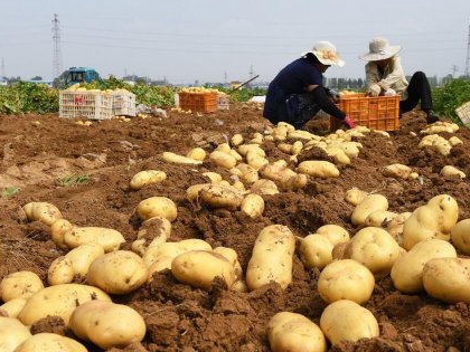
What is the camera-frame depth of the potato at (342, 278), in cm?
219.9
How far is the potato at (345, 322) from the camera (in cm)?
194.3
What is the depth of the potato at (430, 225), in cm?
264.1
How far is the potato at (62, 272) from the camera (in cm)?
262.1
